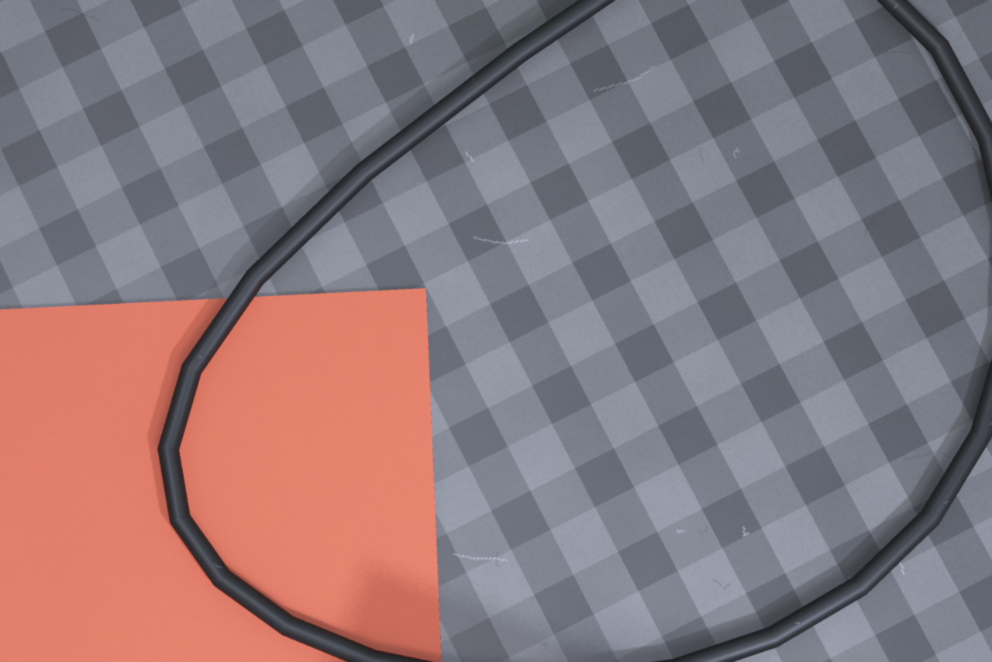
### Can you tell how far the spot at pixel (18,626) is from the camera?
0.526 m

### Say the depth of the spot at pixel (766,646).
0.517 m

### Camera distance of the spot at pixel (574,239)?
0.539 m

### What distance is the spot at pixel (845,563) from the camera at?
0.525 m

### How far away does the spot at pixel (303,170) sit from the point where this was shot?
0.544 m

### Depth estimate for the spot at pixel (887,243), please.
0.537 m

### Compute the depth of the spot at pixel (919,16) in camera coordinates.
0.541 m

